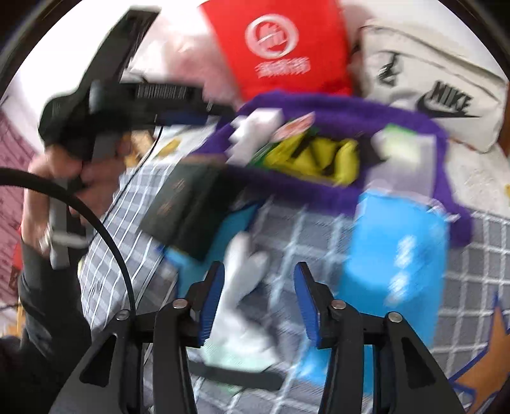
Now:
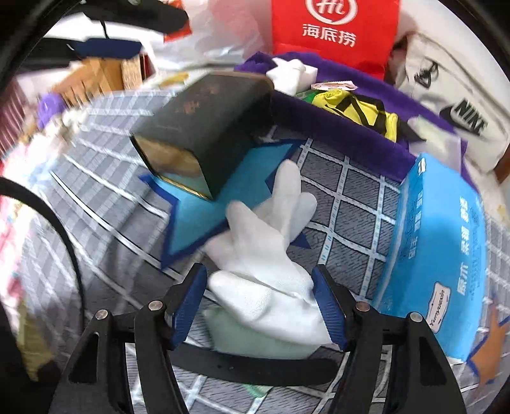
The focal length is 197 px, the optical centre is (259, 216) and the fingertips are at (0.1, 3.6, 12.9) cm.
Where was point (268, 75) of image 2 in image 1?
[230, 140]
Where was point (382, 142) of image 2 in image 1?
[327, 190]
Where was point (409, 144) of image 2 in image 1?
[369, 169]
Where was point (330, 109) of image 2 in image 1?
[278, 166]
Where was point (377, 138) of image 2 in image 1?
[321, 187]
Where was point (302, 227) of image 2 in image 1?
[255, 281]
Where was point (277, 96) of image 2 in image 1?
[230, 171]
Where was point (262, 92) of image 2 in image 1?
[214, 177]
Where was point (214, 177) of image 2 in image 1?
[195, 252]
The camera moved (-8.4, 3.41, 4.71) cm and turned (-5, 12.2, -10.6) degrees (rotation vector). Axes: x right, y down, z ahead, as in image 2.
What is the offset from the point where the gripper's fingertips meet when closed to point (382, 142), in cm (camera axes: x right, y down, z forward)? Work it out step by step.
In image 1: (327, 190)
Lens distortion: too large to triangulate
Depth by eye ≈ 14.8 cm
Right of the camera ≈ 11.6 cm
Down from the camera ≈ -7.0 cm
Offset = (right, down, depth) - fingertips = (11.6, -7.0, 14.8) - (0.1, 3.6, 12.9) = (11.5, -10.6, 1.9) cm
Between the fingers? no
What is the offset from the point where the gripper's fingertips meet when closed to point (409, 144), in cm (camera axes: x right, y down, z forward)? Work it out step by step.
In image 1: (369, 169)
Lens distortion: too large to triangulate
Depth by eye ≈ 17.2 cm
Right of the camera ≈ 18.1 cm
Down from the camera ≈ -8.7 cm
Offset = (right, down, depth) - fingertips = (18.1, -8.7, 17.2) - (0.1, 3.6, 12.9) = (18.0, -12.3, 4.3) cm
Between the fingers? no
